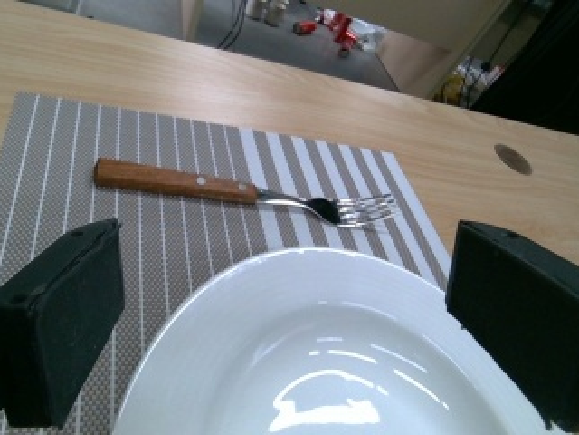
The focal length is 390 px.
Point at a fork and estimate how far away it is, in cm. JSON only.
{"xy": [353, 212], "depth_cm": 29.0}
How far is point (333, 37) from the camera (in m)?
2.26
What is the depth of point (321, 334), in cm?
19.4
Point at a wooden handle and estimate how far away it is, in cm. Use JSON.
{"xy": [120, 174], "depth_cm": 22.6}
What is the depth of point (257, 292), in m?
0.18
